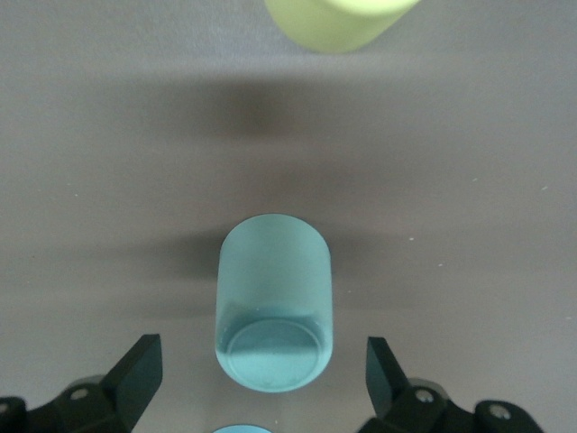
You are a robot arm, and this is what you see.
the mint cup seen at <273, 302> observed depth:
0.161 metres
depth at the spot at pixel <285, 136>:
0.206 metres
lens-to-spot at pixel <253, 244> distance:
0.207 metres
